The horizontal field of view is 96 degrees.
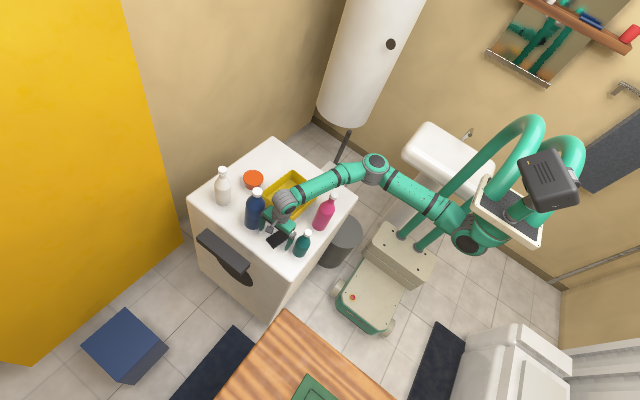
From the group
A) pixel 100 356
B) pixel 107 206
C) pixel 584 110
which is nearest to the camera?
pixel 107 206

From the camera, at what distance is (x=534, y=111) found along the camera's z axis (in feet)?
6.344

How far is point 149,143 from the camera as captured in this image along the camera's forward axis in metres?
1.097

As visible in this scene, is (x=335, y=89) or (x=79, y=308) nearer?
(x=79, y=308)

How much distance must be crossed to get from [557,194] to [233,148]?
1.888 metres

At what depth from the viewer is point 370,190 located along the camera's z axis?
2742mm

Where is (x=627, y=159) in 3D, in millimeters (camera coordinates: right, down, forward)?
(1857, -245, 1735)

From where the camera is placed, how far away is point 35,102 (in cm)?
71.2

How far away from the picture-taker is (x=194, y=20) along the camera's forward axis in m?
1.205

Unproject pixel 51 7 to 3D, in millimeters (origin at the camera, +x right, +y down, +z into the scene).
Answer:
(-589, -422, 630)

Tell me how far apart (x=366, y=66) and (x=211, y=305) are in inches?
71.01

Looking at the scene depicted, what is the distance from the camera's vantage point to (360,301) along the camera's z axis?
1863 mm

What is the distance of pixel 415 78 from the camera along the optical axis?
7.320ft

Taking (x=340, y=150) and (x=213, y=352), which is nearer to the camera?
(x=213, y=352)

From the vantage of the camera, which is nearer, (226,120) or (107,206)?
(107,206)

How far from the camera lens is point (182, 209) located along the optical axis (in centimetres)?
202.2

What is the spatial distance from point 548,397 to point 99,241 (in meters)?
2.304

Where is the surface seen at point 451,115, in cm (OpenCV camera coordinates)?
(102.9, -66.1, 224.8)

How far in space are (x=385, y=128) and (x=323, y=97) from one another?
0.773 metres

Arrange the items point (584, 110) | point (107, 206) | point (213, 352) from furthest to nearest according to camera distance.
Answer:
point (584, 110), point (213, 352), point (107, 206)

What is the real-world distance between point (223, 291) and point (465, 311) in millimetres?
1846

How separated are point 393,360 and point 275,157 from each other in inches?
60.69

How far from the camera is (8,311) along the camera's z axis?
3.365 feet
